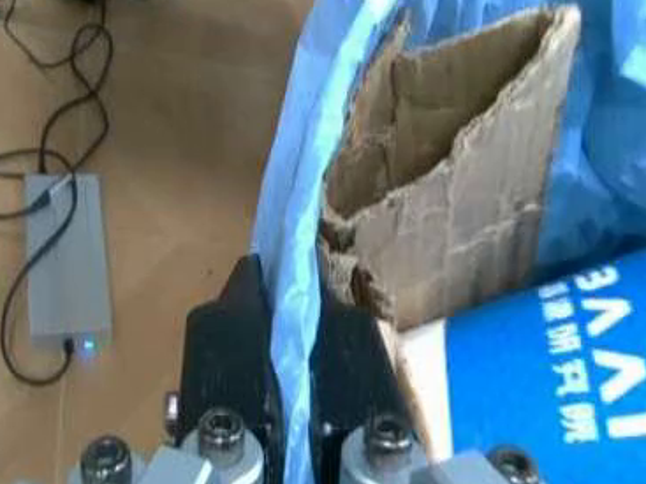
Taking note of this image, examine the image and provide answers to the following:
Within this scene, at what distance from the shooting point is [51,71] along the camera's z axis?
1159 millimetres

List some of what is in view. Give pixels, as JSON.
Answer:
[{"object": "brown cardboard box", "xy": [440, 201]}]

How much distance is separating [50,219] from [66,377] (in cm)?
22.2

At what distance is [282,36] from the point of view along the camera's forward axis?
1500 millimetres

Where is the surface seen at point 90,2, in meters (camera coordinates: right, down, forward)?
(-0.544, -0.422, 1.296)

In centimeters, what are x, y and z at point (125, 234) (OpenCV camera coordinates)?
(-37.7, -1.0, 105.4)

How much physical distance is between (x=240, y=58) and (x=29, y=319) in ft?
2.425

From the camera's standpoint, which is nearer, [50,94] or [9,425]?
[9,425]

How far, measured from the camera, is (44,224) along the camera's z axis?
3.115ft

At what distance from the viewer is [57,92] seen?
113.9cm

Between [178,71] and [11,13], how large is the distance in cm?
37.9

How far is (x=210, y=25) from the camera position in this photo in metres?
1.416

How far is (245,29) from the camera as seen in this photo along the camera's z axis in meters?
1.460

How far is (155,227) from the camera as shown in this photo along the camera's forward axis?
3.569ft

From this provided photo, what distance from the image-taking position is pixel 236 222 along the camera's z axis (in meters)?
1.170

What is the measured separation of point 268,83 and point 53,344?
0.721m
